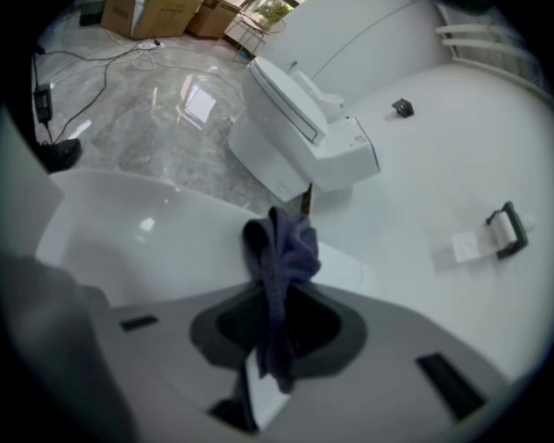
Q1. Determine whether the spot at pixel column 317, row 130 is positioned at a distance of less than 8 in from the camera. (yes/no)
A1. no

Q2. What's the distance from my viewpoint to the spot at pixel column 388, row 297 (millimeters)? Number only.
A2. 357

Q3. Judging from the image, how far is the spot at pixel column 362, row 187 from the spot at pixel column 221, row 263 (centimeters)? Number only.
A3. 82.9

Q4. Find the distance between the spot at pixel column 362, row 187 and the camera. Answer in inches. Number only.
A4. 26.7

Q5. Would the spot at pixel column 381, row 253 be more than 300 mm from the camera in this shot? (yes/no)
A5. yes

